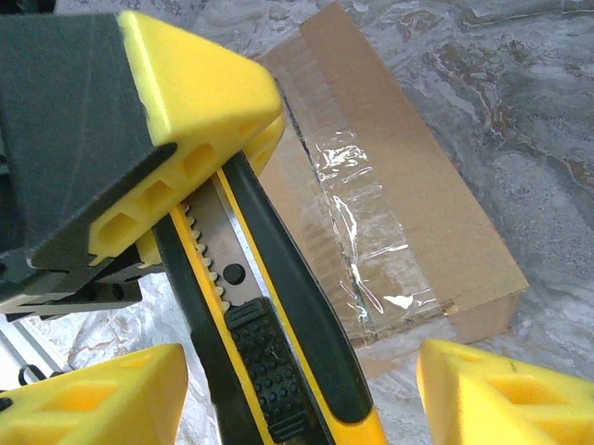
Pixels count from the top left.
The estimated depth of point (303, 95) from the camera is 24.3 centimeters.
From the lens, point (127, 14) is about 8.1 centimeters away.
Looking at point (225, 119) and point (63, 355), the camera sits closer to point (225, 119).
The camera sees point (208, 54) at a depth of 8.9 centimeters.
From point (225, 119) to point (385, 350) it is 16.2 centimeters.
